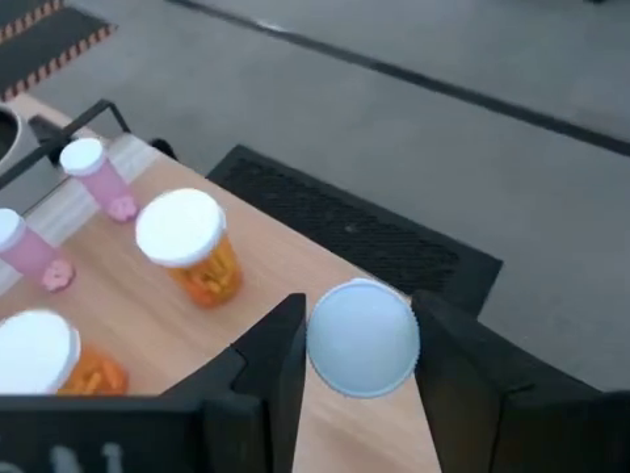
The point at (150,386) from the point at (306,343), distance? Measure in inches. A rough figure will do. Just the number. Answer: 7
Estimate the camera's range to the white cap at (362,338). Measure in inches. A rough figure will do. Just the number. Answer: 4
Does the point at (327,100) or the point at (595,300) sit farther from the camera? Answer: point at (327,100)
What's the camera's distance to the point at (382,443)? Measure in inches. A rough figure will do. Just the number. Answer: 9
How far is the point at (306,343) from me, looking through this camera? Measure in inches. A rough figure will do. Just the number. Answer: 4
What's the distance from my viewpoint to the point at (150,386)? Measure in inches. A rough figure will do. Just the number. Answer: 9
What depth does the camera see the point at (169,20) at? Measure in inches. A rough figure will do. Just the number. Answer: 79
